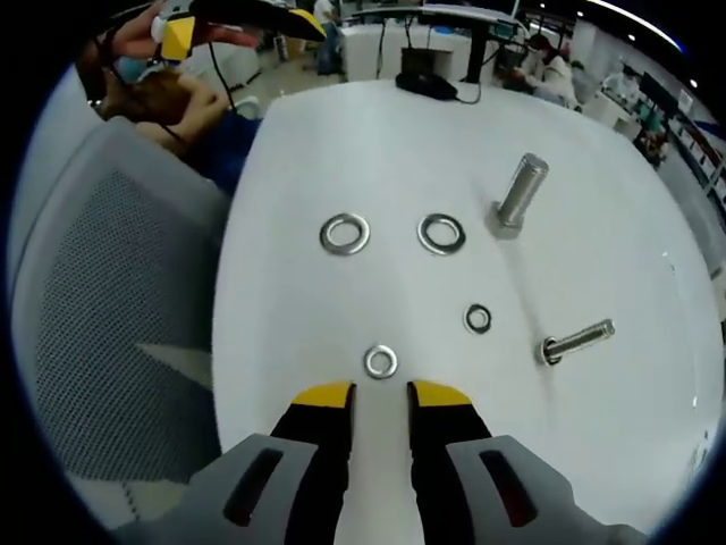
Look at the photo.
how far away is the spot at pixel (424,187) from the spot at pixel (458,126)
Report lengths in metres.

Just about 0.142m.

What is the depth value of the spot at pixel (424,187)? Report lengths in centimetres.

About 19.1cm from the camera.

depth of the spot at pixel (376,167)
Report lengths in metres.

Its depth is about 0.207m.

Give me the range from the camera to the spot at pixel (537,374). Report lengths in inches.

4.6in.

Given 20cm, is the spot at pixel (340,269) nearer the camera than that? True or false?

true

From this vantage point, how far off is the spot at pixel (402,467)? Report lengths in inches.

Roughly 4.0in from the viewpoint.

